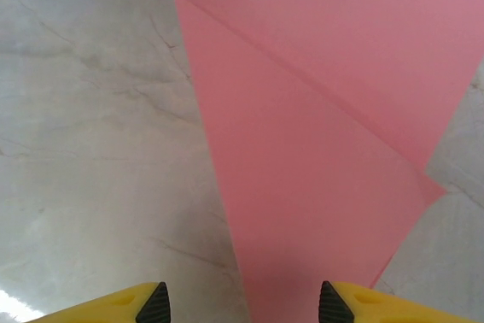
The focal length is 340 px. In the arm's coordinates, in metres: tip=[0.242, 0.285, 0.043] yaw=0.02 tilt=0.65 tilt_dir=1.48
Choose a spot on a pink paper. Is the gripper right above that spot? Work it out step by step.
Pink paper: at (333, 73)
Spot straight below the gripper: (236, 283)
Offset right in the image ≈ 0.041 m
Offset up in the image ≈ 0.084 m
Image right, in the arm's axes = (cos(yaw), sin(yaw)) = (cos(0.02), sin(0.02)) = (1.000, 0.020)
Image up, in the arm's axes = (-sin(yaw), cos(yaw)) = (-0.020, 1.000)
Move = offset right * image right + offset up * image up = 0.041 * (1.000, 0.020) + 0.084 * (-0.020, 1.000) = (0.039, 0.085) m
New position = tip + move = (0.242, 0.285) + (0.039, 0.085) = (0.281, 0.370) m
Length of the move = sqrt(0.039^2 + 0.085^2) = 0.094 m
Lined up (within 0.02 m)? 0.094 >= 0.02, so no
